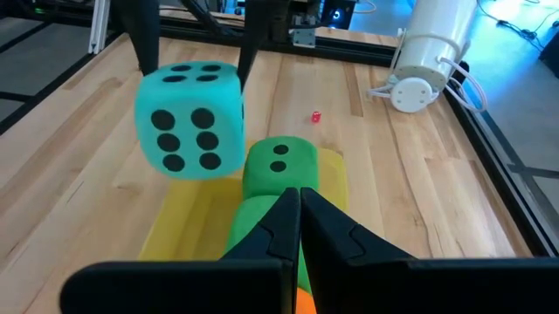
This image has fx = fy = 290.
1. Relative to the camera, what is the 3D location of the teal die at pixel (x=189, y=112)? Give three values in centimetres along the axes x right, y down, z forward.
(-6.3, -3.2, 20.5)
